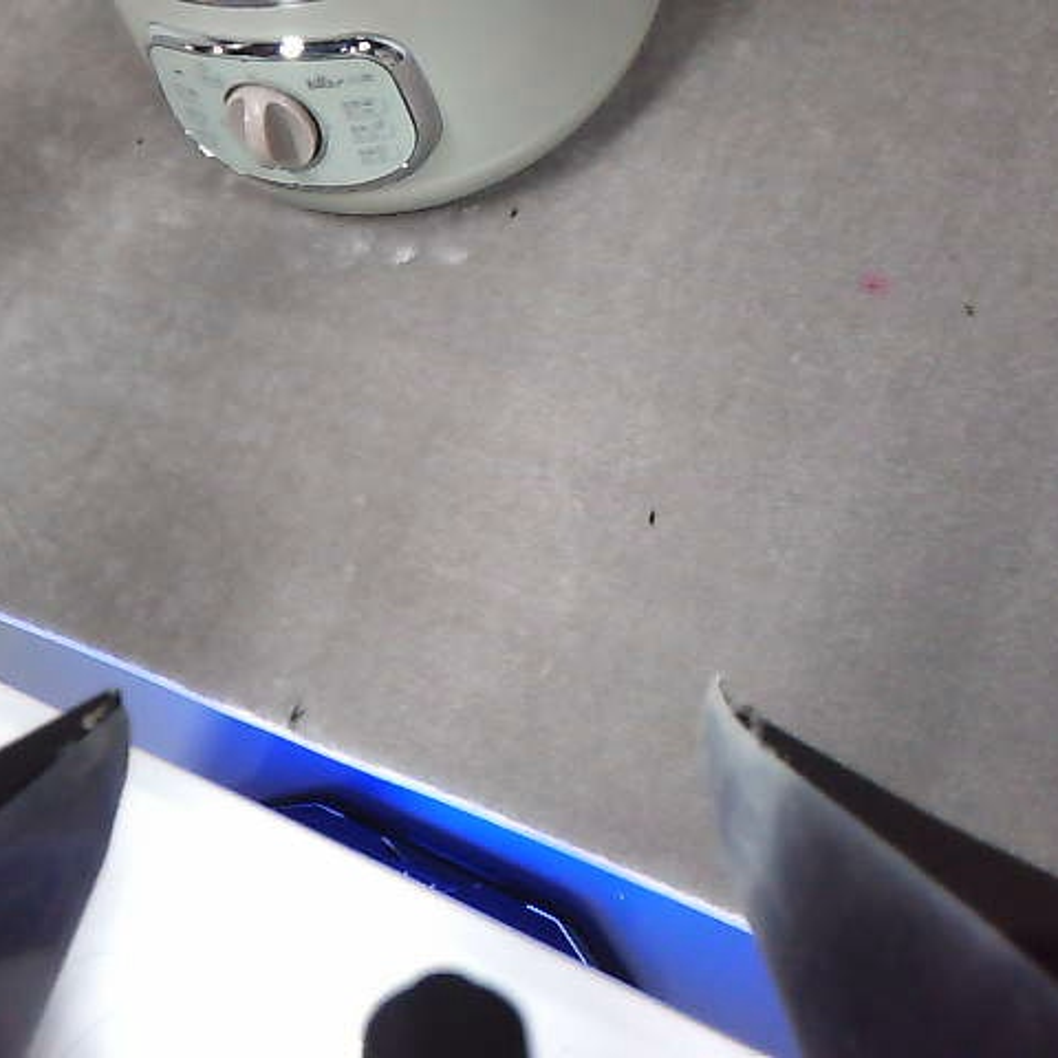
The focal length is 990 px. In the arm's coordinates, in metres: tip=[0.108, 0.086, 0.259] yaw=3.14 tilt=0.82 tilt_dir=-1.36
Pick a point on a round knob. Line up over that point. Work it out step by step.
Round knob: at (274, 126)
Going straight down, the gripper lands at: (587, 900)
Offset right in the image ≈ -0.097 m
Offset up in the image ≈ 0.275 m
Image right, in the arm's axes = (cos(yaw), sin(yaw)) = (cos(3.14), sin(3.14)) = (-1.000, 0.002)
Image up, in the arm's axes = (-sin(yaw), cos(yaw)) = (-0.002, -1.000)
Move = offset right × image right + offset up × image up = -0.097 × (-1.000, 0.002) + 0.275 × (-0.002, -1.000) = (0.096, -0.275) m
Goal = tip + move = (0.108, 0.086) + (0.096, -0.275) = (0.204, -0.189) m
Distance to move = √(0.096² + (-0.275)²) = 0.291 m
Already lined up (within 0.02 m)? 0.291 ≥ 0.02, so no
